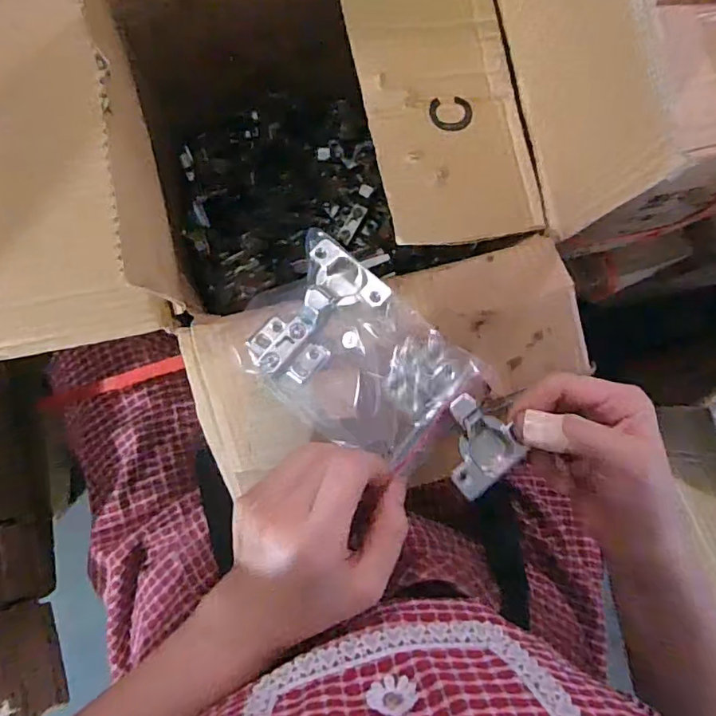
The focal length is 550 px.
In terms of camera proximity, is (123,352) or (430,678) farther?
(123,352)

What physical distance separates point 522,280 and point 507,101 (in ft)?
0.461

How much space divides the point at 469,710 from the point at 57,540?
56.2 centimetres

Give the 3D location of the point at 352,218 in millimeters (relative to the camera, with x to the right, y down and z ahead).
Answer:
(-6, -144, 566)

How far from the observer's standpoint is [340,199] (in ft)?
1.894

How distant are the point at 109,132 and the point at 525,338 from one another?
285mm

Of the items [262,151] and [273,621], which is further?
[262,151]

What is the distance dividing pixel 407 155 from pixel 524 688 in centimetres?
33.2

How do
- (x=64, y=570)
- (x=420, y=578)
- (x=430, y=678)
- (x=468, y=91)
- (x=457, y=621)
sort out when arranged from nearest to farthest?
(x=430, y=678), (x=457, y=621), (x=420, y=578), (x=468, y=91), (x=64, y=570)

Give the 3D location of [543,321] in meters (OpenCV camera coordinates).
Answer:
(0.131, -0.026, 0.388)

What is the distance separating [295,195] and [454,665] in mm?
451

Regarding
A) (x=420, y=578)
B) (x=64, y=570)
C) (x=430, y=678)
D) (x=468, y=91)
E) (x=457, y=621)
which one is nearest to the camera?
(x=430, y=678)

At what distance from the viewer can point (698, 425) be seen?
62.9cm

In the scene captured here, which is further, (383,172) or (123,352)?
(123,352)

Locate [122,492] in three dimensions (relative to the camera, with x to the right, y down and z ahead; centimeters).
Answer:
(-20.5, 11.7, 47.9)

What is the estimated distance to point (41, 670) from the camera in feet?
1.659

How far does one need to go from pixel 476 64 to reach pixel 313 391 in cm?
27.4

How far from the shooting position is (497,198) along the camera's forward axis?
408 millimetres

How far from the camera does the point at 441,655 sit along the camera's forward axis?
0.302 m

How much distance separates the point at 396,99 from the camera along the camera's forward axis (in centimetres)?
38.6

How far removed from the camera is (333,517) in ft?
0.922

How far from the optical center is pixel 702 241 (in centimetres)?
70.3

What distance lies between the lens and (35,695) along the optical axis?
0.491 m
